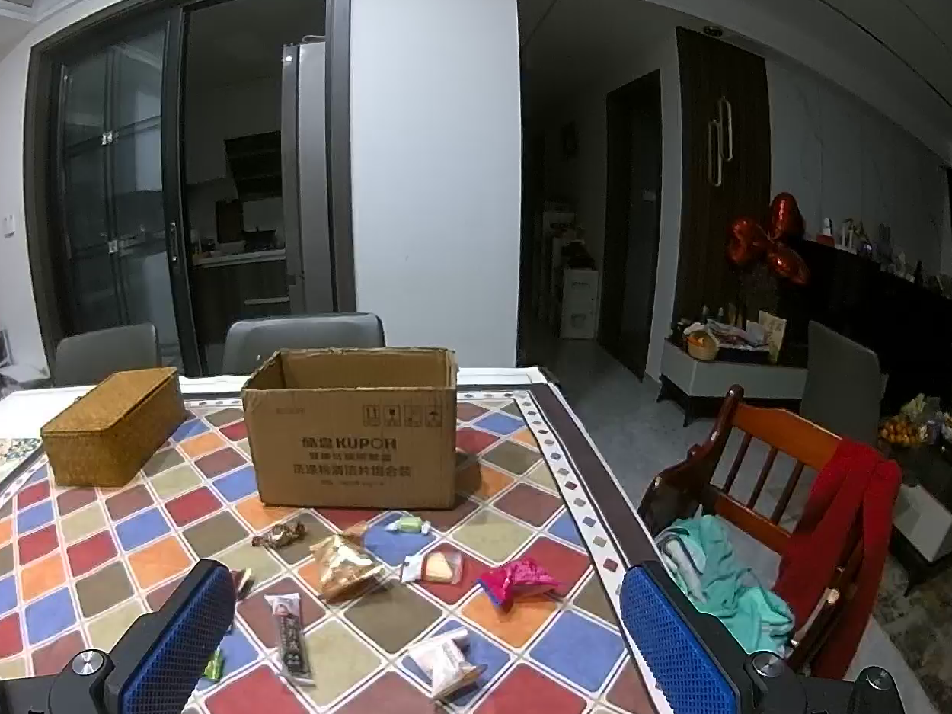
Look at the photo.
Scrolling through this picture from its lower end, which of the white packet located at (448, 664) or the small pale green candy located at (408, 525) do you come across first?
the white packet

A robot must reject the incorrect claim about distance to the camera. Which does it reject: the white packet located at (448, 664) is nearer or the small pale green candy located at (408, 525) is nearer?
the small pale green candy is nearer

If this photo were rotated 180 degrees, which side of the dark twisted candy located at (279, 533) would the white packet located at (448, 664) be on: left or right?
left

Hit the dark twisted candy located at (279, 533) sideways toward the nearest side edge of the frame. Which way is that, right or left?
left

